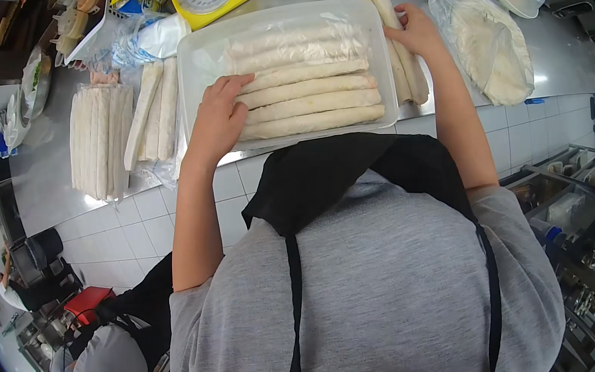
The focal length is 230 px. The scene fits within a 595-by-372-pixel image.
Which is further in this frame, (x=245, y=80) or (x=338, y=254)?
(x=245, y=80)

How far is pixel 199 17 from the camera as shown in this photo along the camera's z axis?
313 millimetres

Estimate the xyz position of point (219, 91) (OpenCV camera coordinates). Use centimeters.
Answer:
(-9.8, -11.7, 26.2)

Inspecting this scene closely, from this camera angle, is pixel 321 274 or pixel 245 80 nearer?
pixel 321 274

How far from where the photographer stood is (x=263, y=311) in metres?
0.140

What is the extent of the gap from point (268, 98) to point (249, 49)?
0.093 m

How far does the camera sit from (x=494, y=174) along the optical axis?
0.227m

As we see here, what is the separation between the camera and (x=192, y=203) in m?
0.249

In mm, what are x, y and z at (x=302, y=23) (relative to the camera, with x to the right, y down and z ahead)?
(4, -236, 280)

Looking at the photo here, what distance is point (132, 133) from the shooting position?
35.0 cm

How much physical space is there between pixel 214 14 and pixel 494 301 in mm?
527

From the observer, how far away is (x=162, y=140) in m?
0.373

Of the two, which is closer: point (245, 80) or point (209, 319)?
point (209, 319)

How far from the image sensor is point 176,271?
10.64 inches

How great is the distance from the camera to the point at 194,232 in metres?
0.254

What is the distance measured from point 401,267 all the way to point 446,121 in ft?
0.732

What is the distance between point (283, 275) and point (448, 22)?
489mm

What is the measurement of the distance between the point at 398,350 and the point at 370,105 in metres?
0.289

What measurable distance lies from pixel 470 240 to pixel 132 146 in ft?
1.657

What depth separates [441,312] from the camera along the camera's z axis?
112 mm

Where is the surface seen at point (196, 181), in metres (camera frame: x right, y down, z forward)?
(-0.115, -0.005, 0.246)
